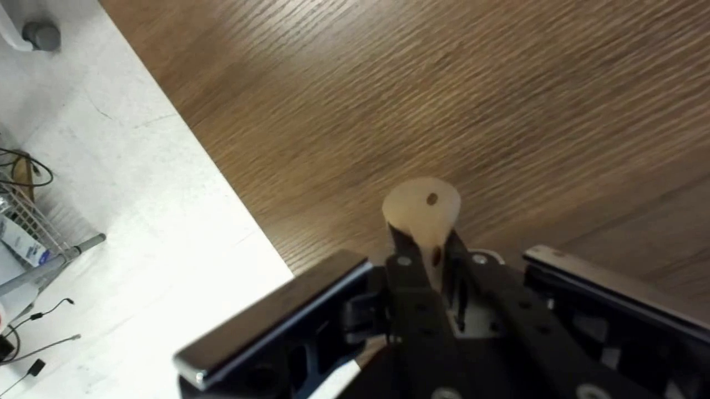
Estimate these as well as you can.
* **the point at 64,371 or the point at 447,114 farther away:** point at 64,371
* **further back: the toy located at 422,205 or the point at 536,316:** toy located at 422,205
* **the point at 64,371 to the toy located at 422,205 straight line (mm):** 1766
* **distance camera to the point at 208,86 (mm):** 231
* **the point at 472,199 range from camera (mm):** 216
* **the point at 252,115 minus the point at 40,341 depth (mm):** -1183
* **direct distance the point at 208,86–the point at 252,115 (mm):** 30
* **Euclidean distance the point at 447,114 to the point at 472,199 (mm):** 47
